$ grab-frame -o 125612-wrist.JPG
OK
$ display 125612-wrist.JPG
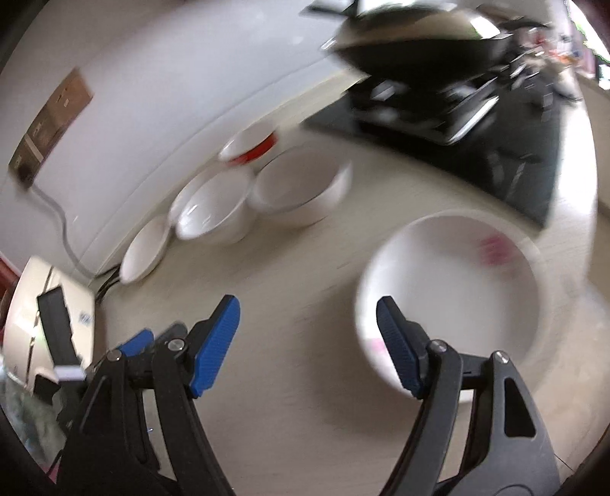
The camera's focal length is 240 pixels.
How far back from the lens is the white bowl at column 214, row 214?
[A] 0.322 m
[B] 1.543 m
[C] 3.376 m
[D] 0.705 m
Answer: [A]
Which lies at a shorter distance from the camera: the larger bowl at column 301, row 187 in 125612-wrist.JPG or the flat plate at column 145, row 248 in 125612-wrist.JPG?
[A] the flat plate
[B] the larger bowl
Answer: [B]
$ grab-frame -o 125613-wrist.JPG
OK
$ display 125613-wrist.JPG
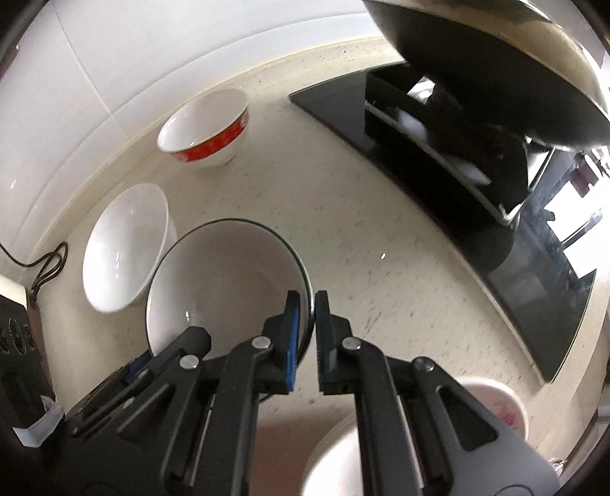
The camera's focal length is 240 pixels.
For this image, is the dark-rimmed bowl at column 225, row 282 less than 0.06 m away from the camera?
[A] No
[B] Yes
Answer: [A]
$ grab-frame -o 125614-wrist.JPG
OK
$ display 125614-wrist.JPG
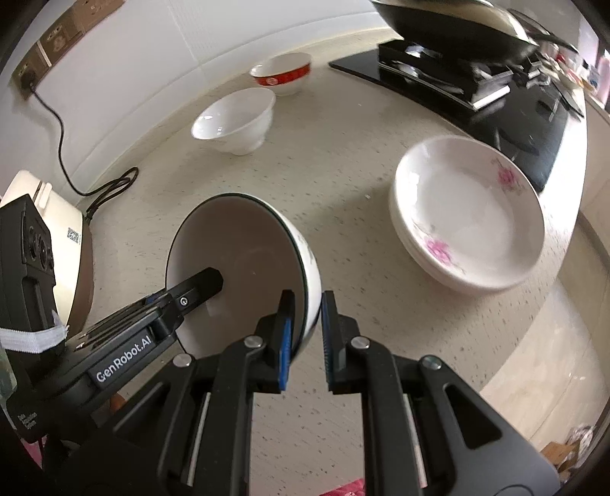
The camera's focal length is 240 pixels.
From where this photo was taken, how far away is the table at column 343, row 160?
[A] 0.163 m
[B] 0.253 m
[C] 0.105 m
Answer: [B]
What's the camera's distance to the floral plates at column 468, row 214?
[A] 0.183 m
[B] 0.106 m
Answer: [A]
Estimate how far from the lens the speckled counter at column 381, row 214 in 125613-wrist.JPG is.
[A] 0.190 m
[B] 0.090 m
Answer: [A]
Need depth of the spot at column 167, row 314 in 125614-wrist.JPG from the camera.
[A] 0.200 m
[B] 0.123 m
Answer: [B]
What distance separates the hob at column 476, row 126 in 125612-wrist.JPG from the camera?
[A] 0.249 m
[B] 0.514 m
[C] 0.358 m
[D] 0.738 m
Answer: [A]
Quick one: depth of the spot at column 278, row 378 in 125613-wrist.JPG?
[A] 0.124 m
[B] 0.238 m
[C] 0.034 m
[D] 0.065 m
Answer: [D]
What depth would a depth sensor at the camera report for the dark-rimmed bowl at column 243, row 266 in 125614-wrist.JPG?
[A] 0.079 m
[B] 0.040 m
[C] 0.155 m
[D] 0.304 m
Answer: [C]
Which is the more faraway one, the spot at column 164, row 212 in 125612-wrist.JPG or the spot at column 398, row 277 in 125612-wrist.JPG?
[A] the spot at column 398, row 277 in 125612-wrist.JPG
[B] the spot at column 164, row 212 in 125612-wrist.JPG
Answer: [B]
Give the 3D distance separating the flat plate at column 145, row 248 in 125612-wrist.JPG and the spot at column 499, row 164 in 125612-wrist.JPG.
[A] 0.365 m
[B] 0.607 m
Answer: [B]
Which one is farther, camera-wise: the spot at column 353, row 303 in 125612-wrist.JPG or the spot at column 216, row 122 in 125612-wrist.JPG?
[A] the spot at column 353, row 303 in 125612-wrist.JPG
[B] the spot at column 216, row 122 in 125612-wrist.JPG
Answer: [B]
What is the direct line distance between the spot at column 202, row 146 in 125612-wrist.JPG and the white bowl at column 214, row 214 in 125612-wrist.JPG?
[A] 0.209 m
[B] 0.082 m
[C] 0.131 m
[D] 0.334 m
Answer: [A]
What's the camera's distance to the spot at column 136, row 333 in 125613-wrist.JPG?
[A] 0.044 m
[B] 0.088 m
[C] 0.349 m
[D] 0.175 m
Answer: [D]
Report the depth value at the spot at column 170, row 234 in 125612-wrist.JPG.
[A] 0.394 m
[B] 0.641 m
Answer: [A]
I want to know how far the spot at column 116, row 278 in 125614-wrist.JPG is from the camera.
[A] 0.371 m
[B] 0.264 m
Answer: [B]
